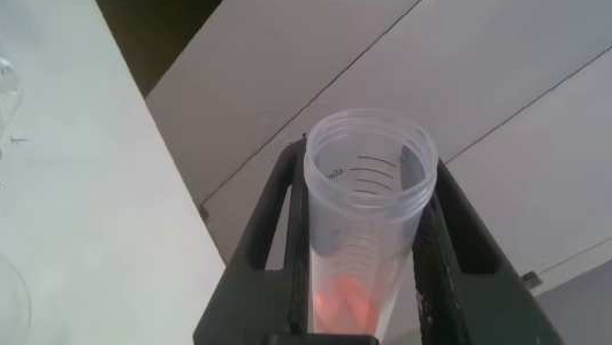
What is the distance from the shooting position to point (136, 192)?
376 millimetres

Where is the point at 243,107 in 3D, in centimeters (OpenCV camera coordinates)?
(-20.4, -21.4, 124.1)

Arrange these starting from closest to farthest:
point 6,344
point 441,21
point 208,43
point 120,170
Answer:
point 6,344, point 120,170, point 441,21, point 208,43

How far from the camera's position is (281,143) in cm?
122.6

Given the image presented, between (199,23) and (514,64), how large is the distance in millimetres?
2209

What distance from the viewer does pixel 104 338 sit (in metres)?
0.277

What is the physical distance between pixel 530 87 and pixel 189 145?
107.2 cm

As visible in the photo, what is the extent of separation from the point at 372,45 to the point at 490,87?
34.4 cm

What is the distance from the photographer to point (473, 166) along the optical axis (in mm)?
902

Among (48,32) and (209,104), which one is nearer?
(48,32)

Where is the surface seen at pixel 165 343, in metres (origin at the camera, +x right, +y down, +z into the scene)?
(-0.113, 0.137, 0.306)

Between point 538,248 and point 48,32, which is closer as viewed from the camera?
point 48,32

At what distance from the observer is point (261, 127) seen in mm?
1244

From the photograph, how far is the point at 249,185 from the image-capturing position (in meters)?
1.303

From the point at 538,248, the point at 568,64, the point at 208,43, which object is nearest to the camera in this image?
the point at 538,248

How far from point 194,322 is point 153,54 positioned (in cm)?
192.1

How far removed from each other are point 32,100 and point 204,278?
0.753 ft

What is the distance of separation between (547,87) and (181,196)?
875mm

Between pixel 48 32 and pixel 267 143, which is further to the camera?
pixel 267 143

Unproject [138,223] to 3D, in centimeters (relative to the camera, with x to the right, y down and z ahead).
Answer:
(-15.5, 4.8, 35.6)

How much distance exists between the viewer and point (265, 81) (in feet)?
3.901

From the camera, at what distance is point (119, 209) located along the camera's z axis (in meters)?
0.350

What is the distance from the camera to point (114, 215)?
34.4 centimetres
